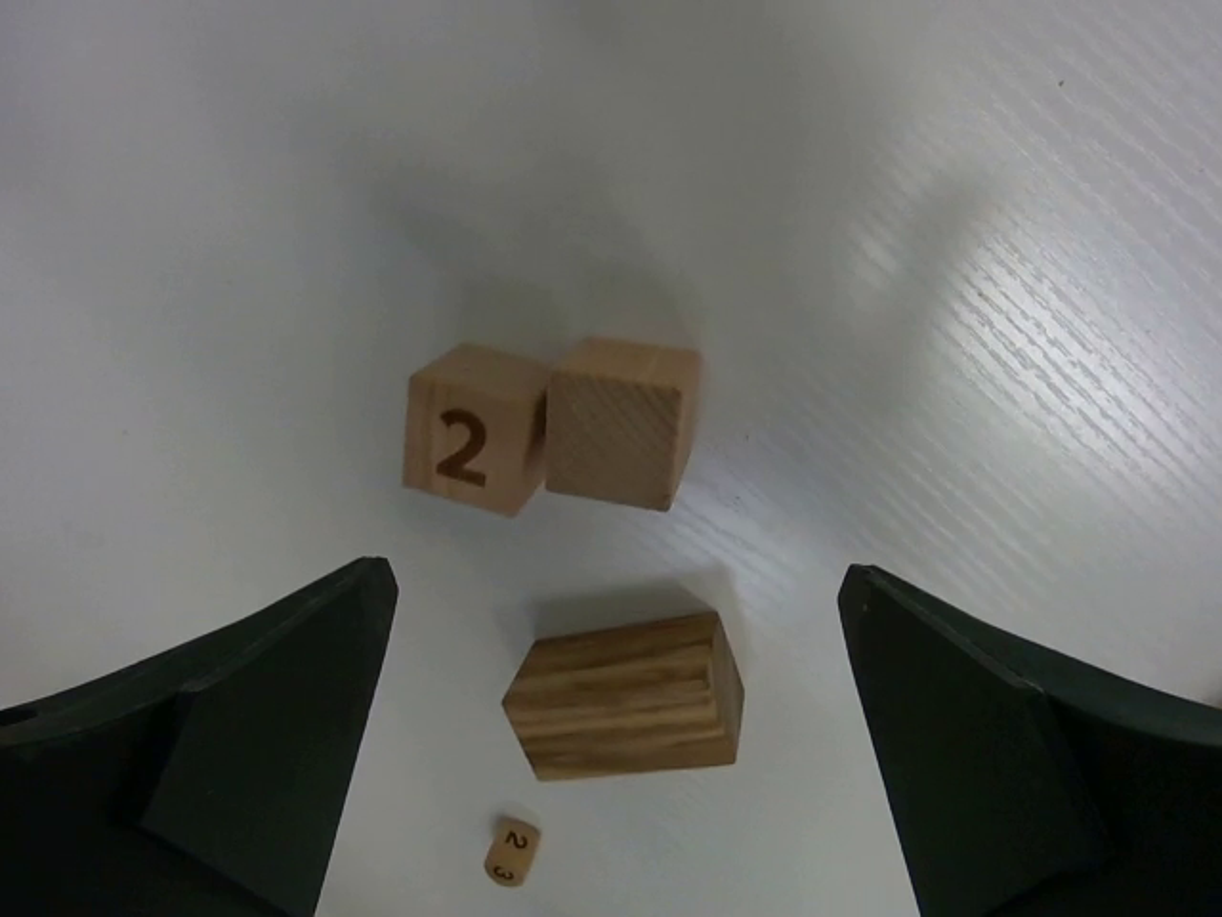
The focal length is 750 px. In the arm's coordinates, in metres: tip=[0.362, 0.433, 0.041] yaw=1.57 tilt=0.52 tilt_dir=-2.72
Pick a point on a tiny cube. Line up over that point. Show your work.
Tiny cube: pixel (621, 396)
Going straight down, the gripper lands at: (639, 516)
Offset right in the picture: about -0.004 m
Offset up in the picture: about 0.029 m
Picture right, in the arm's axes = (cos(yaw), sin(yaw)) = (cos(1.57), sin(1.57)) = (0.001, 1.000)
Picture up, in the arm's axes = (-sin(yaw), cos(yaw)) = (-1.000, 0.001)
Move = offset right * picture right + offset up * picture up = -0.004 * (0.001, 1.000) + 0.029 * (-1.000, 0.001) = (-0.029, -0.004) m
New position = tip + move = (0.362, 0.433) + (-0.029, -0.004) = (0.333, 0.429) m
Length of the move = sqrt((-0.029)^2 + (-0.004)^2) = 0.029 m
Lined up before moving (within 0.02 m)? 0.029 >= 0.02, so no
